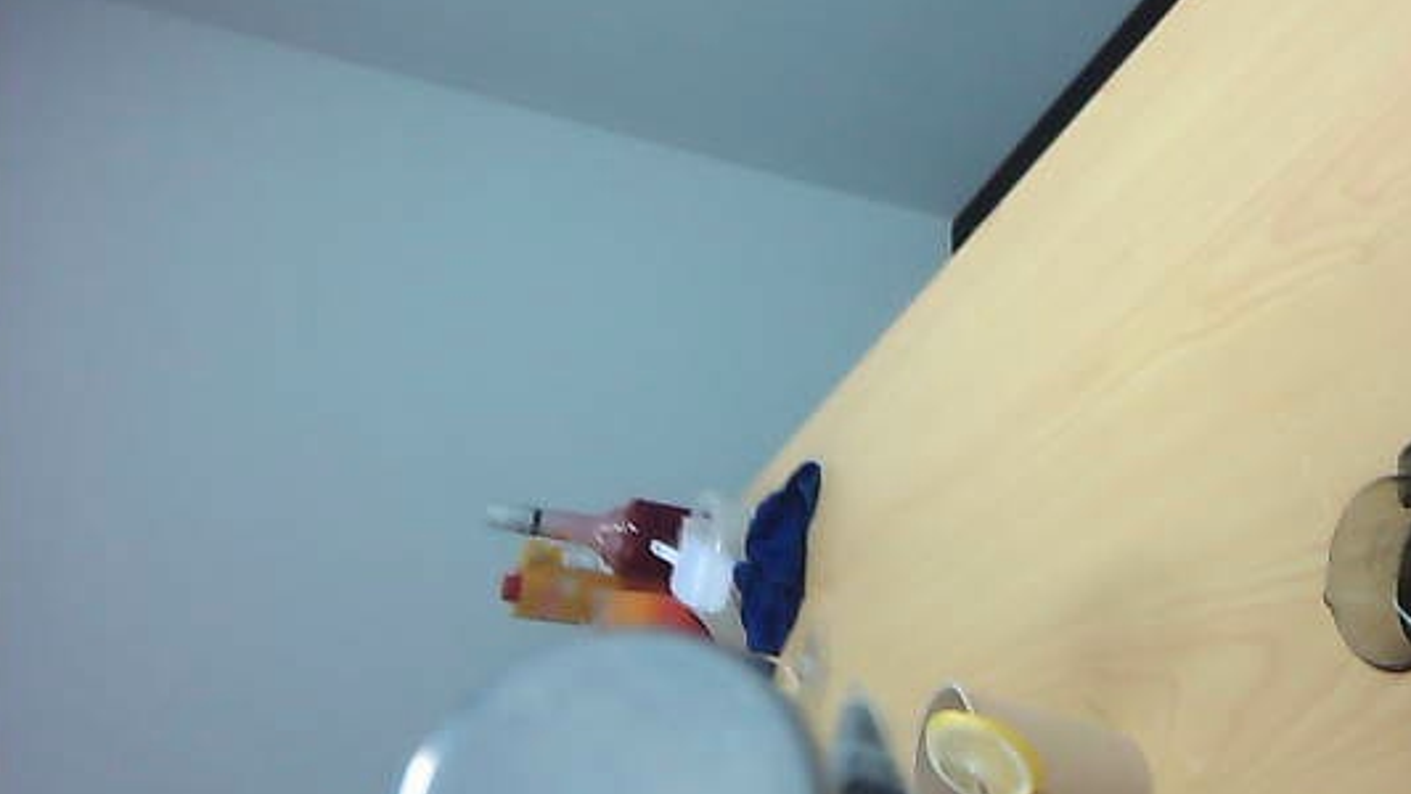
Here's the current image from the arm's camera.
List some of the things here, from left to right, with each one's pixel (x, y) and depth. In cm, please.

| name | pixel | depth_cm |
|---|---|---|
| orange juice bottle | [544, 586] | 144.4 |
| red bottle | [623, 538] | 135.6 |
| blue cloth | [771, 575] | 115.3 |

